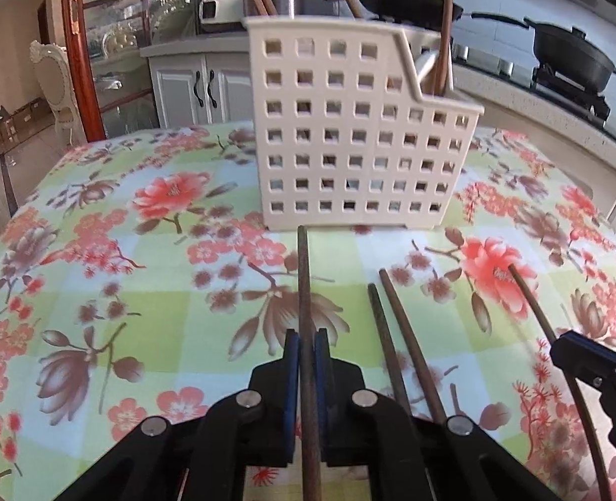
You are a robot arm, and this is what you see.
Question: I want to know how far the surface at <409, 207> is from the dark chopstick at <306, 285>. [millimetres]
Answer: Best guess: 100 mm.

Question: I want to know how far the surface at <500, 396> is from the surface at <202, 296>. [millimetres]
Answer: Best guess: 191 mm.

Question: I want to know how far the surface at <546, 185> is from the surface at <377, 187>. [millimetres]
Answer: Best guess: 317 mm.

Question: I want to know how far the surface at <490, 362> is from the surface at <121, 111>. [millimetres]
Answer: Best guess: 1499 mm.

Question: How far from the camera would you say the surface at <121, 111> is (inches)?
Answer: The camera is 43.1 in from the surface at <121, 111>.

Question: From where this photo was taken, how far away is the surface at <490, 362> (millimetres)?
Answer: Somewhere near 154 mm.

